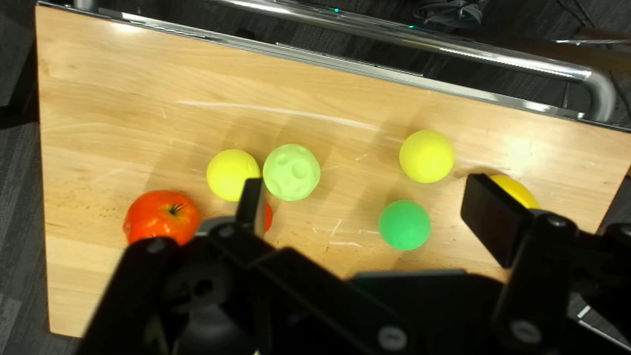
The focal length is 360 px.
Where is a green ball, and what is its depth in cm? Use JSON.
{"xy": [404, 225], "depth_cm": 41.3}
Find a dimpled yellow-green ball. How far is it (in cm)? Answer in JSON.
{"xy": [292, 172], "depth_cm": 39.3}
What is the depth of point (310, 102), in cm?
42.2
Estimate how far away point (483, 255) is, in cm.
45.5
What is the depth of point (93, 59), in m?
0.43
